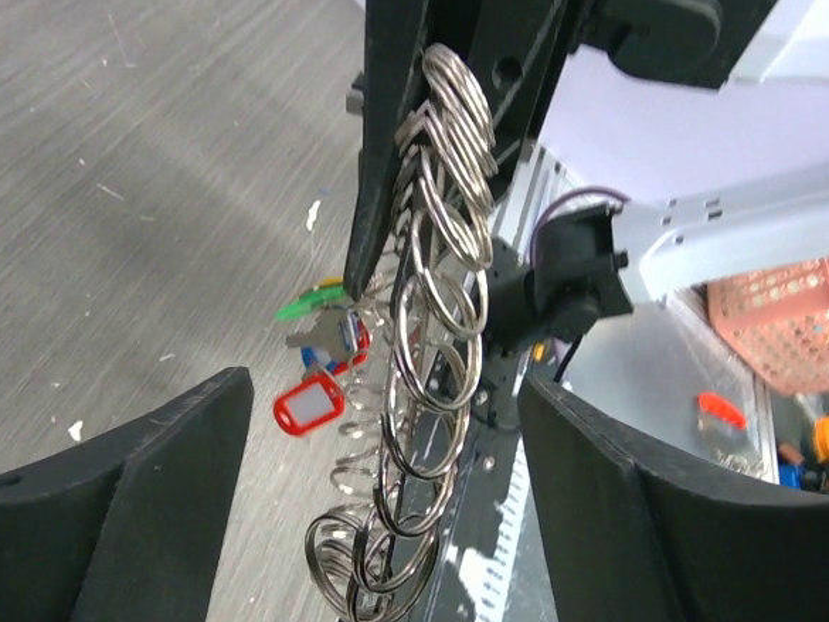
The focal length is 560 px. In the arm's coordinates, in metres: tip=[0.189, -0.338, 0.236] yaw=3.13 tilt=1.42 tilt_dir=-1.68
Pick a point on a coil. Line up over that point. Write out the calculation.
Coil: at (434, 180)
Where the gripper would land: (163, 505)
Gap right in the picture: about 0.005 m
Gap up in the picture: about 0.060 m
Picture right, in the arm's axes = (cos(yaw), sin(yaw)) = (cos(3.13), sin(3.13)) = (-1.000, 0.012)
Picture up, in the arm's axes = (-sin(yaw), cos(yaw)) = (-0.012, -1.000)
Move = gap right * picture right + gap up * picture up = 0.005 * (-1.000, 0.012) + 0.060 * (-0.012, -1.000) = (-0.006, -0.060) m
Goal = tip + move = (0.189, -0.338) + (-0.006, -0.060) = (0.183, -0.398) m
Length of the move = sqrt((-0.006)^2 + (-0.060)^2) = 0.060 m
Lined up already (within 0.02 m)? 0.060 >= 0.02, so no
